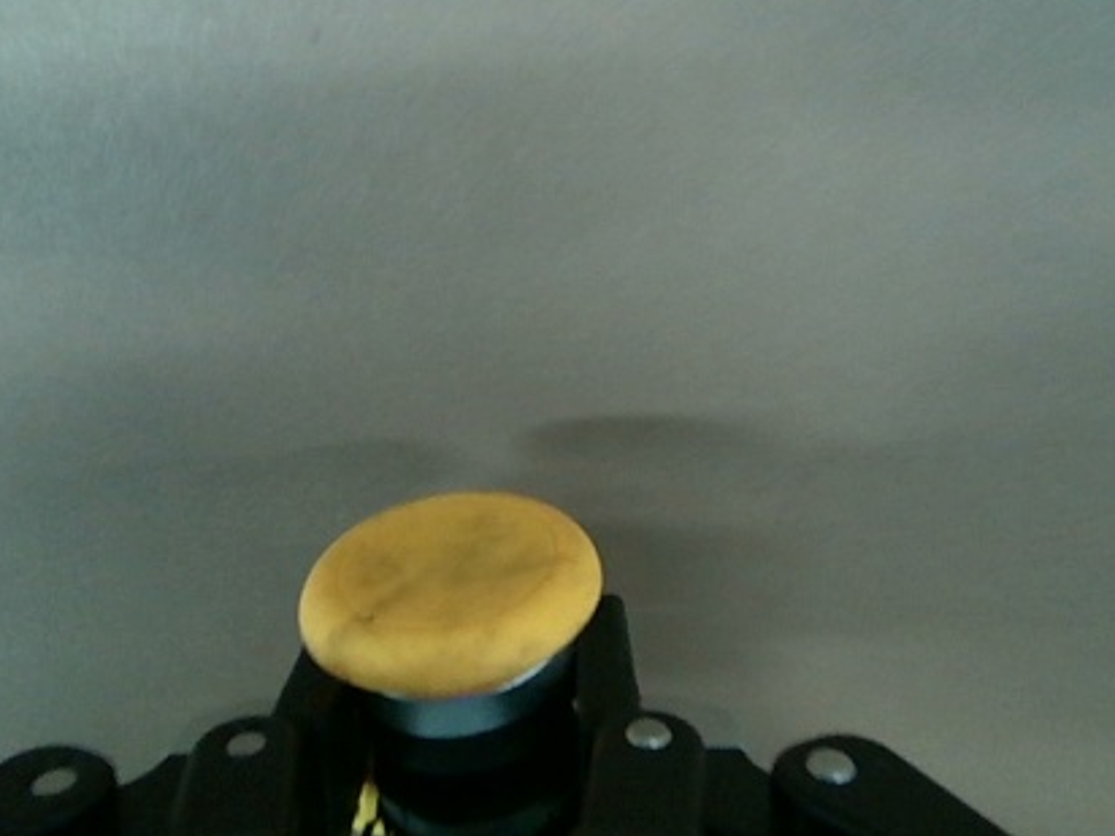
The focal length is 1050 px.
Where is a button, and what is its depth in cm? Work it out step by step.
Location: (450, 591)
Edge pixels: (301, 597), (599, 597)
Apparent span = 599 - 301 = 298 px
True span ≈ 3.9 cm
Distance = focal length × true span / apparent span = 1050 × 3.9 / 298 = 13.7 cm
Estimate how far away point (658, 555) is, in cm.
18.1
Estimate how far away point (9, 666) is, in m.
0.207
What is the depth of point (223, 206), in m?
0.176
